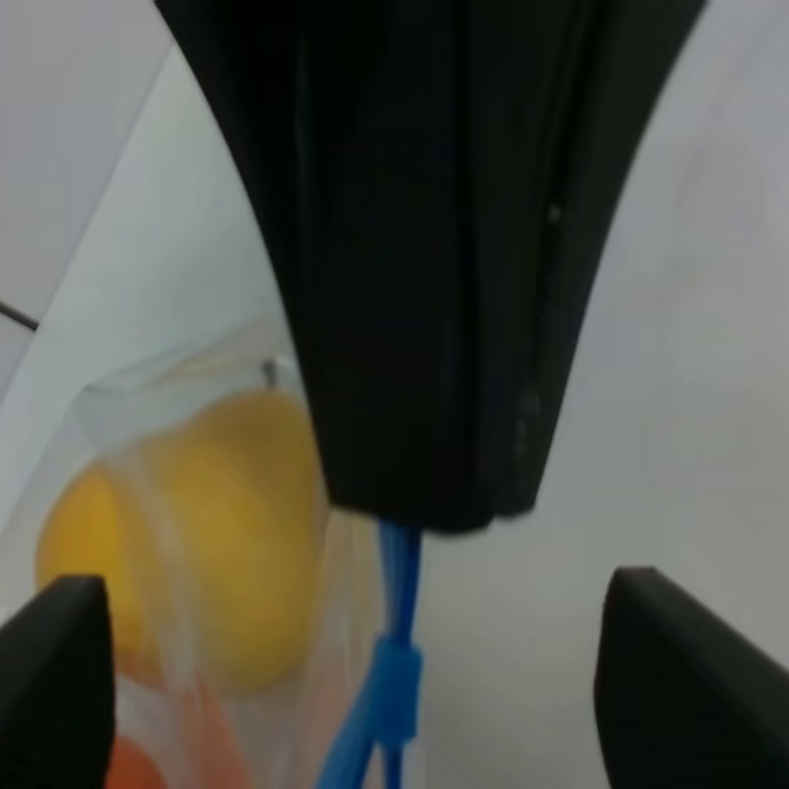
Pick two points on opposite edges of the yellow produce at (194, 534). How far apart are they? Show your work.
Physical size ≈ 7.2 cm
Edge pixels: (47, 518), (317, 548)
Size in the image = √((317 - 47)² + (548 - 518)²) = 272 px
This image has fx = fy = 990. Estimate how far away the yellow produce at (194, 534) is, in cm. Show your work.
Distance = focal length · physical size / size in the image = 990 · 7.2 / 272 = 26.2 cm
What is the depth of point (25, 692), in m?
0.093
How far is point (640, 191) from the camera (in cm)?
28.7
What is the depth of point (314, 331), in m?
0.110
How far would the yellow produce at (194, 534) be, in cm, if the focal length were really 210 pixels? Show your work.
Distance = focal length · physical size / size in the image = 210 · 7.2 / 272 = 5.6 cm
